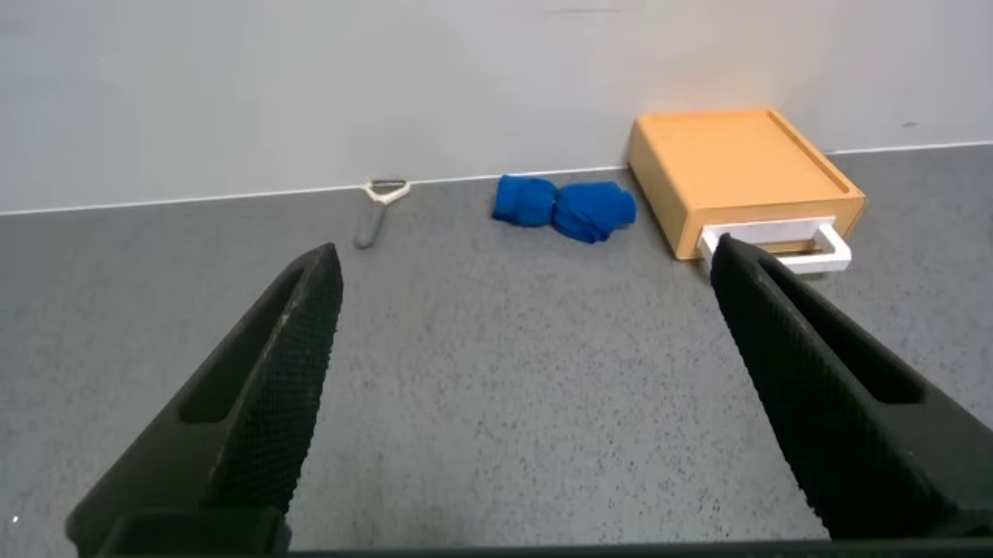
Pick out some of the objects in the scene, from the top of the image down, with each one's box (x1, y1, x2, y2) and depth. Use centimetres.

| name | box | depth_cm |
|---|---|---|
| orange box | [628, 108, 866, 259] | 58.9 |
| blue cloth | [492, 175, 555, 226] | 61.1 |
| gray vegetable peeler | [354, 180, 411, 250] | 64.3 |
| blue cloth | [552, 181, 636, 243] | 59.8 |

